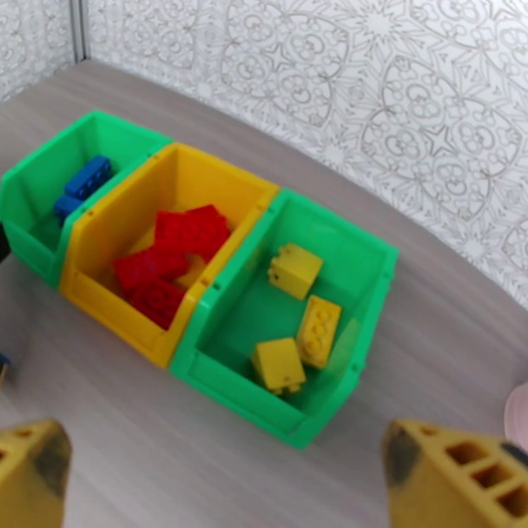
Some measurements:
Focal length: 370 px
- With the picture turned half a revolution, where would the gripper lie relative to the yellow brick at <314, 338>, left or right?
= right
- Would denying that the yellow brick at <314, 338> is to the right of the red lego at <157, 298> be a mistake?
= yes
- Interpolating halfway from the yellow lego at <294, 268> toward the red lego at <157, 298>, is the new point to the right or left of where you started?
= left
